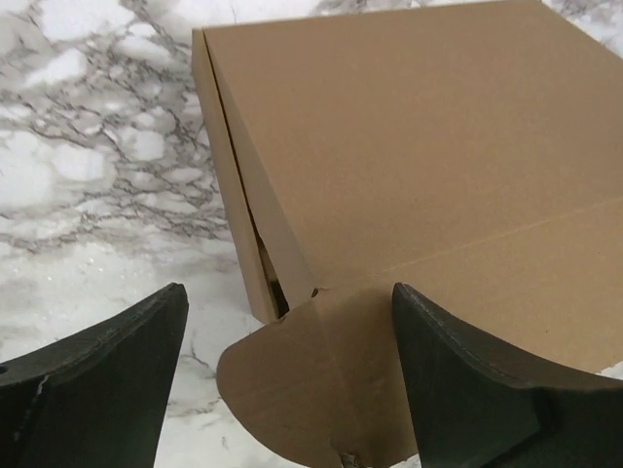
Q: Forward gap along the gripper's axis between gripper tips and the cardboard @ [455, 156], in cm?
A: Estimated 7 centimetres.
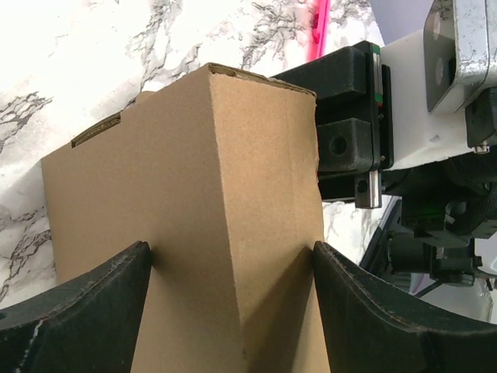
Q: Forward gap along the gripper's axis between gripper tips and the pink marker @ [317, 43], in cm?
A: Estimated 39 centimetres.
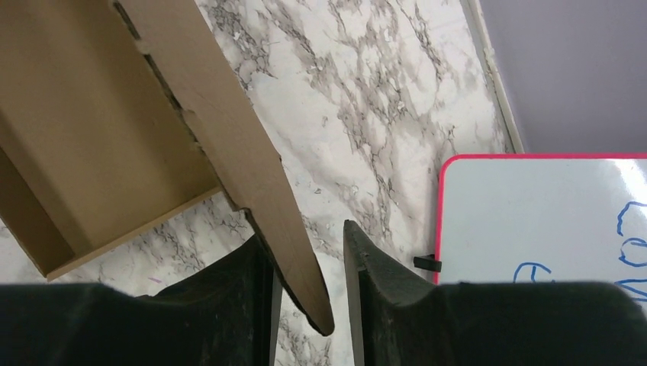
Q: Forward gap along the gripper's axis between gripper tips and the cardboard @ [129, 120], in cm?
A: Estimated 16 centimetres.
